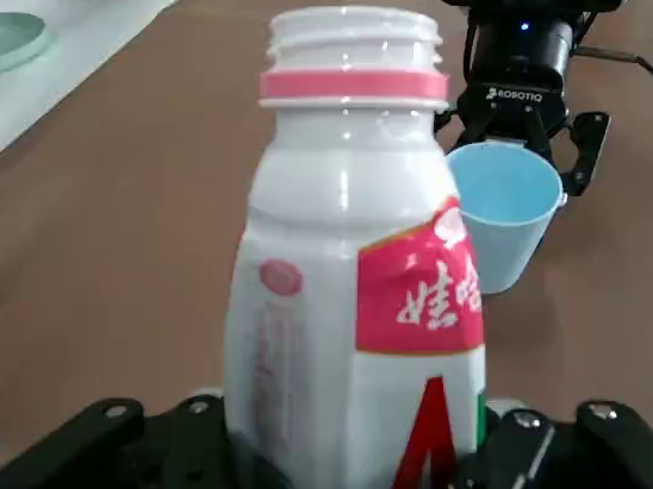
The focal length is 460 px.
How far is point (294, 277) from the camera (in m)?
0.086
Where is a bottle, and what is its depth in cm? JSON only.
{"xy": [356, 349], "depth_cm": 8.6}
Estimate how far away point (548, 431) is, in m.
0.102
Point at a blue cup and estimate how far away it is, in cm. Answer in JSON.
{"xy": [510, 188], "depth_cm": 32.0}
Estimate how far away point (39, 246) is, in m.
0.357
